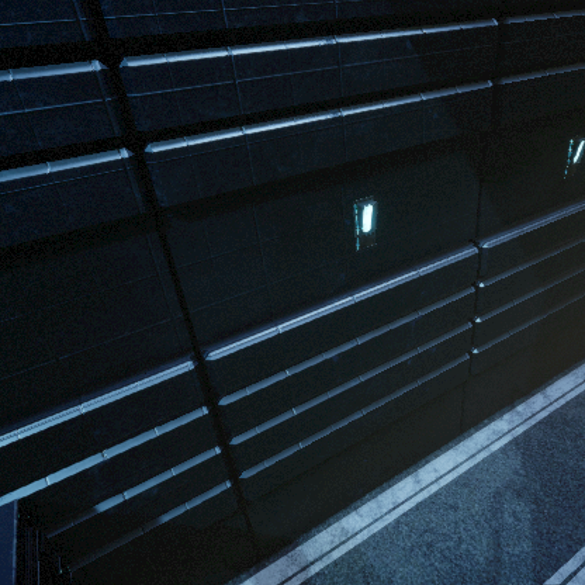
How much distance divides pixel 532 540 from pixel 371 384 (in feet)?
16.9

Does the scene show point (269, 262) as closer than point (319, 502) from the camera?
Yes

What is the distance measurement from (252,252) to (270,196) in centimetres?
89

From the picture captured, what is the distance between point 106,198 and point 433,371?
302 inches

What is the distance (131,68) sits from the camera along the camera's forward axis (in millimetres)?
5070

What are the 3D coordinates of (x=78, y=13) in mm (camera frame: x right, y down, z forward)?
(-2100, -2781, 4686)

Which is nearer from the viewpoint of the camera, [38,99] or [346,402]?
[38,99]

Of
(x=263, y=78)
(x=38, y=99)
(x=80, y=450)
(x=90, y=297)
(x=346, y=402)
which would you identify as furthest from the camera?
(x=346, y=402)

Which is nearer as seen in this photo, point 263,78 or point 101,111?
point 101,111

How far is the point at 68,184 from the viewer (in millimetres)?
5295

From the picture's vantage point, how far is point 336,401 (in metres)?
8.85

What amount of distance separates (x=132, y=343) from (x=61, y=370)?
92 cm

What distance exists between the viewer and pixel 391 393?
969 cm

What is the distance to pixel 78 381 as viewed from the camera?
21.5 ft

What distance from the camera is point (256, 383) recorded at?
783 cm

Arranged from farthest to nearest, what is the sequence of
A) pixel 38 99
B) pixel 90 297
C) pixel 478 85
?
pixel 478 85, pixel 90 297, pixel 38 99

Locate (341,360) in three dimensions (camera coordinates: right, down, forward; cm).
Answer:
(95, 128, 843)

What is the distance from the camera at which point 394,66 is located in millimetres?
6399

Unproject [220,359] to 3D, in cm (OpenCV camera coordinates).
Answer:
(-108, 103, 719)

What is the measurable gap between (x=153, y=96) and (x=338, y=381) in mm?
5730

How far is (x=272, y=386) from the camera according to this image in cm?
791

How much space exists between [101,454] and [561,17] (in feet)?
34.3

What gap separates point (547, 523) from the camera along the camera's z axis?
9.74 meters
